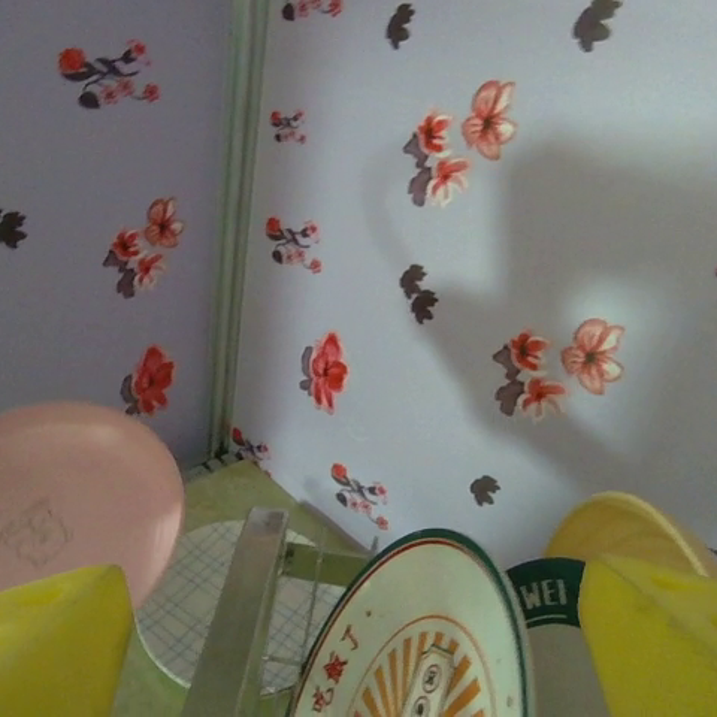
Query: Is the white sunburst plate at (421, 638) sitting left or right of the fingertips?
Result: To center on the white sunburst plate at (421, 638), the arm must translate right.
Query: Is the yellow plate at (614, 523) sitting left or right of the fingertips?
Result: To center on the yellow plate at (614, 523), the arm must translate right.
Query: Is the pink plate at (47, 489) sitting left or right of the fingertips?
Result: To center on the pink plate at (47, 489), the arm must translate left.
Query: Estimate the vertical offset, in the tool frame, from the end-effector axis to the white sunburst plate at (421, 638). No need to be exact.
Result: For the arm to point straight at the white sunburst plate at (421, 638), its up/down shift in the gripper's own frame is 15 cm down.
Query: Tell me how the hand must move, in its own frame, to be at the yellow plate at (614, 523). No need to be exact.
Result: In the end effector's own frame, reaching the yellow plate at (614, 523) takes a move of 11 cm right, 10 cm down and 13 cm forward.
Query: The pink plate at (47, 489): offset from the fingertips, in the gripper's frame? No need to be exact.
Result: Using the gripper's own axes, the move from the fingertips to the pink plate at (47, 489) is 22 cm left, 19 cm down and 28 cm forward.
